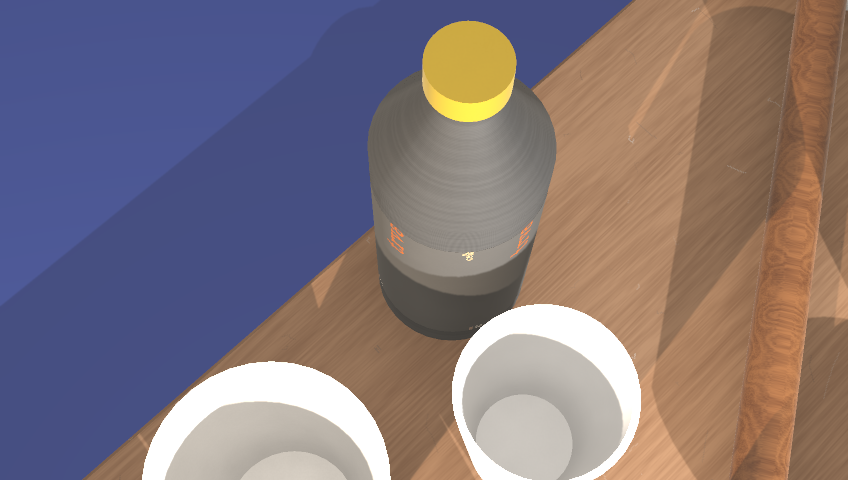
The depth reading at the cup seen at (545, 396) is 52.3 centimetres.
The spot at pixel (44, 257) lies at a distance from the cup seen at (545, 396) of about 87.5 centimetres.
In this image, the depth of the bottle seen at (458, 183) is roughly 39.5 centimetres.
